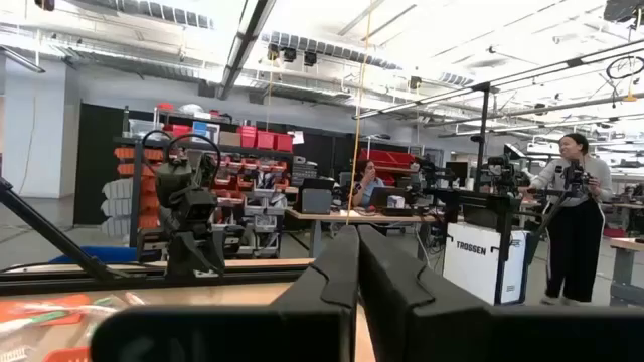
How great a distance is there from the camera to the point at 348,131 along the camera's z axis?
530.7 centimetres

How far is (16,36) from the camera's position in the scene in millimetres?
3913

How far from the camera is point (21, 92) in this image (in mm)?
4279

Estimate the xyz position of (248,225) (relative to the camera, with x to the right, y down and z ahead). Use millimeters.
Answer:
(-546, 311, 2358)

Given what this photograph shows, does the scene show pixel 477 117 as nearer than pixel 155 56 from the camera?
No

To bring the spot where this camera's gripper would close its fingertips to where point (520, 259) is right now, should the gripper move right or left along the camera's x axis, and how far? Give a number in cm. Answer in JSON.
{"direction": "right", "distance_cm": 144.1}

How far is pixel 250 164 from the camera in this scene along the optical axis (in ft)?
7.690

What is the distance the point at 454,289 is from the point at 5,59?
6.099 metres

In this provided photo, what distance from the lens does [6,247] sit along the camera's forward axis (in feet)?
9.740

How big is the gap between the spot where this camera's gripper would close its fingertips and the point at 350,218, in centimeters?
237.0

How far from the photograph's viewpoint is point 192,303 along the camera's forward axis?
2.060 ft

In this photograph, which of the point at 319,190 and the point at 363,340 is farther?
the point at 319,190

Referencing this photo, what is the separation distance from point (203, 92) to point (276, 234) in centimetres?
351.3

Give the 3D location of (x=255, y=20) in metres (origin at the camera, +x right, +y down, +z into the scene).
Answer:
(-0.675, -1.605, 3.196)

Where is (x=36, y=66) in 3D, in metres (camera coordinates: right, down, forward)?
(-3.752, -1.519, 4.214)

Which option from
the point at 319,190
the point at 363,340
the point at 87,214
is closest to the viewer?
the point at 363,340

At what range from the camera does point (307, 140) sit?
4934mm

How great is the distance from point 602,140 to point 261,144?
16.913ft

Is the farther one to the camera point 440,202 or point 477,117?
point 477,117

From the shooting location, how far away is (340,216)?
2433 millimetres

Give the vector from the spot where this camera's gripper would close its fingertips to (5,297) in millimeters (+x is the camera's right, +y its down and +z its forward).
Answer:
(-582, 187, 472)

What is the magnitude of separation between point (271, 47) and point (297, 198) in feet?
9.153

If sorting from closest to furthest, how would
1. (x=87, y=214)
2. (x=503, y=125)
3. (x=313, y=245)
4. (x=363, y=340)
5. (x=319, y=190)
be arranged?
(x=363, y=340) → (x=319, y=190) → (x=313, y=245) → (x=87, y=214) → (x=503, y=125)

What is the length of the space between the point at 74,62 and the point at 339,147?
3983 mm

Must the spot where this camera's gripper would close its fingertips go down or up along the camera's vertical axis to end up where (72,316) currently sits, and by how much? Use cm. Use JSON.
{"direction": "down", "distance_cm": 20.3}

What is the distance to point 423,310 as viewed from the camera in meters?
0.056

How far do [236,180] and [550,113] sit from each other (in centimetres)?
491.7
